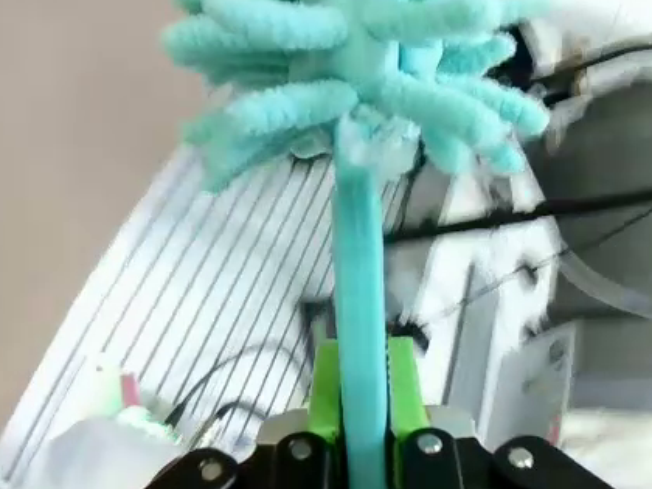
1. Please report the distance between the lens and the teal duster located at x=351, y=19.
Approximately 3.8 in
2. The spot at x=491, y=388: less than 90 in from camera? Yes or no?
Yes
3. How far from the camera would you say the spot at x=30, y=218 is?
Approximately 16.3 in
